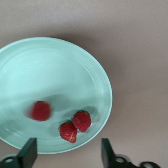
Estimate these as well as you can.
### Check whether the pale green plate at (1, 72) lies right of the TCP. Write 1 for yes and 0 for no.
0

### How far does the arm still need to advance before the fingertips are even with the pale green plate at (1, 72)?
about 48 millimeters

